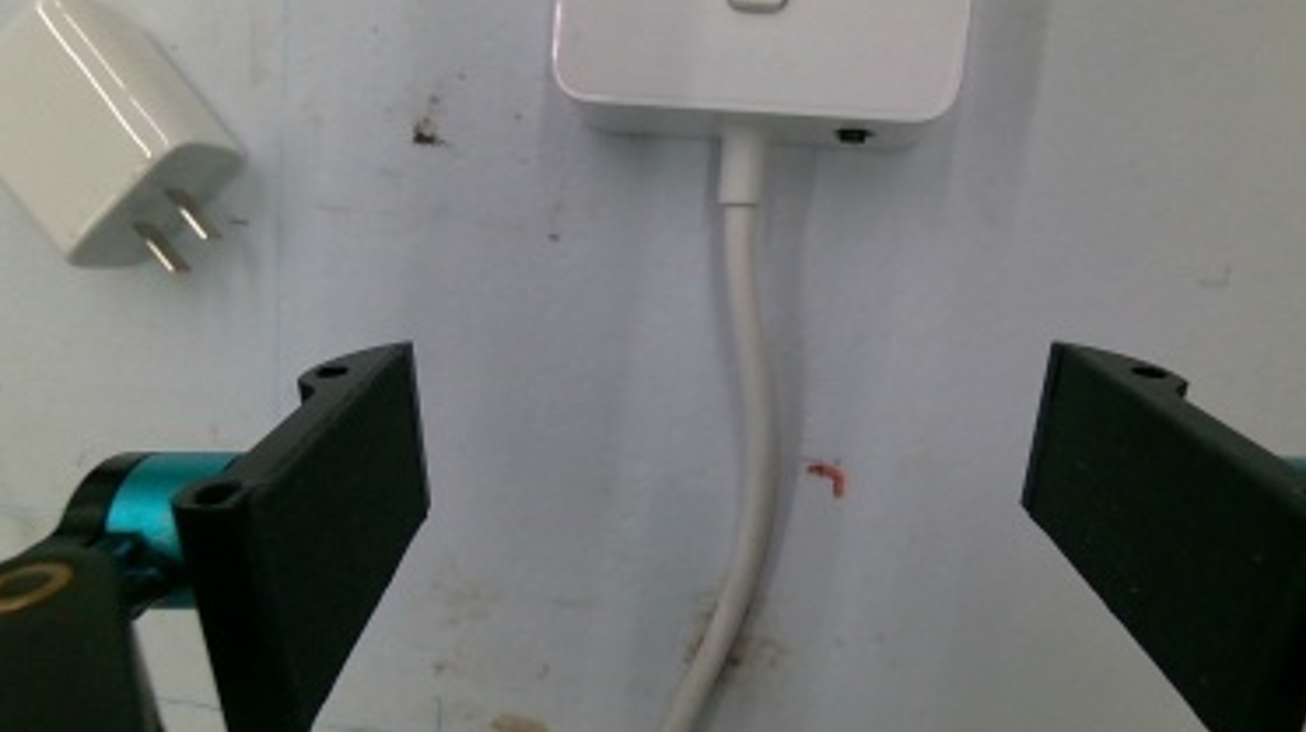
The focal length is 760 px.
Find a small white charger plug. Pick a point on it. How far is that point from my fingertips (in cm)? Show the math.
Where the fingertips would meet: at (723, 425), depth ≈ 11.4 cm
Small white charger plug: at (96, 134), depth ≈ 17.8 cm
Forward = object depth - fingertip depth = 17.8 - 11.4 = 6.4 cm
Right of the fingertips ≈ -14.2 cm
Down from the fingertips ≈ -6.4 cm
Total distance = sqrt(forward^2 + right^2 + down^2) = sqrt(6.4^2 + (-14.2)^2 + (-6.4)^2) = 16.8 cm
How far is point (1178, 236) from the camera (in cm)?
17.8
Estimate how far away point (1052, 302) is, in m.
0.18
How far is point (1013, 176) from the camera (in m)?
0.18
